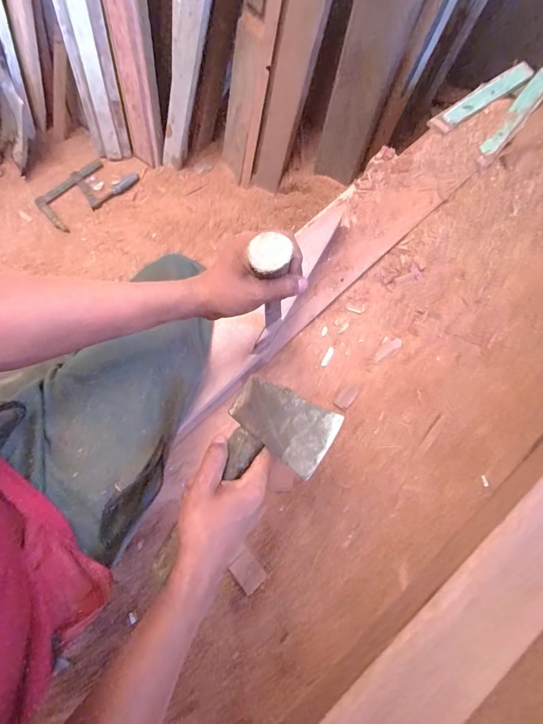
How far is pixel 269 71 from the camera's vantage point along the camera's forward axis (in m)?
1.09

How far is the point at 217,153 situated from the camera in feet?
4.59

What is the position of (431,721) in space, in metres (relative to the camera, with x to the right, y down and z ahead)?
(0.182, 0.412, 0.442)

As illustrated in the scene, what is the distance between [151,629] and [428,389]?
54.5cm

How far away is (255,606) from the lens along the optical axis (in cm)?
52.9

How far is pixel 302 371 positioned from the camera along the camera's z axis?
0.66 m

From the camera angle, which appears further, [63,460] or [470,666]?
[470,666]

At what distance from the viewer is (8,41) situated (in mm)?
1266

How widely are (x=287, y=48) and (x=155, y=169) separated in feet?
2.19

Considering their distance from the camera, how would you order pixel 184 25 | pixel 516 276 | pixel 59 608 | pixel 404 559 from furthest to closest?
pixel 184 25 → pixel 516 276 → pixel 404 559 → pixel 59 608

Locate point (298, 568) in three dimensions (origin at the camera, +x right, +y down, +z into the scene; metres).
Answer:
(0.038, 0.296, 0.539)

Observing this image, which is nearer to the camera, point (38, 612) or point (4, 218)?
point (38, 612)

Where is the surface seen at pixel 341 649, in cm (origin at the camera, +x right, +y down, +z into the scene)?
(9.4, 38.9, 51.4)

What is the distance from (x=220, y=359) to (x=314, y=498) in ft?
0.85

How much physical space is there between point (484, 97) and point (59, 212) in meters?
1.47

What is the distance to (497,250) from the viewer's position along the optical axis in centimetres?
74.1

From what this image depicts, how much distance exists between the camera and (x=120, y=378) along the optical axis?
431 mm

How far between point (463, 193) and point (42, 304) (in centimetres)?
78.8

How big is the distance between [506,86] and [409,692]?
42.79 inches

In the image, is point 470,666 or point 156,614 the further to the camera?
point 470,666

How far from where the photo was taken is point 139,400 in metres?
0.43

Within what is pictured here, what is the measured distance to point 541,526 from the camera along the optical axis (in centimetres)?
48.5

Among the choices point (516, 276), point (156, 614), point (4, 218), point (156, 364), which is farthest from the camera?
point (4, 218)
